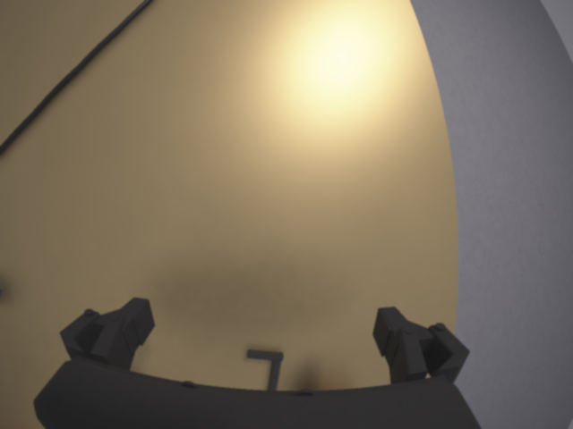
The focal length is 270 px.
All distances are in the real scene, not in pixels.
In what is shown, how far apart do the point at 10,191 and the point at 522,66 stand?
3008mm

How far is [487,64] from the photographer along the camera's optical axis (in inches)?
55.99

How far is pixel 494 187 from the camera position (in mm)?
1316

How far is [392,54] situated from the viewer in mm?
190

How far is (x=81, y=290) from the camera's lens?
0.457 feet

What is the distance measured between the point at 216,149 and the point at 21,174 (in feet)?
0.516

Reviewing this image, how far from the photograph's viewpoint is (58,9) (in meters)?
0.143

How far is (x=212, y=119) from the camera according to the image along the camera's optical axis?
0.531 ft

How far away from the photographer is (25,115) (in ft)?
0.448

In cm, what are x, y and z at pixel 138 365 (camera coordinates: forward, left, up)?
(14.2, 9.7, -9.9)

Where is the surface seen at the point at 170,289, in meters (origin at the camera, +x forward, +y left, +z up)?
(0.151, 0.070, -0.045)

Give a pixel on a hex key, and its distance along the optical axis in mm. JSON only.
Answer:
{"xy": [274, 366], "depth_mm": 152}

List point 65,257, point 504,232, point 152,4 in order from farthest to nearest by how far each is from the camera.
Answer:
1. point 504,232
2. point 152,4
3. point 65,257

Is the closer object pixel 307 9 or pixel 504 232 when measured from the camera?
pixel 307 9

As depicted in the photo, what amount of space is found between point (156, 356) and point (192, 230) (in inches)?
3.39

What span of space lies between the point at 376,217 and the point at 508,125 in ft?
6.650

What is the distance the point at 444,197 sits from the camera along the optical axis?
187 mm

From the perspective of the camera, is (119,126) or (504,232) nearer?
(119,126)
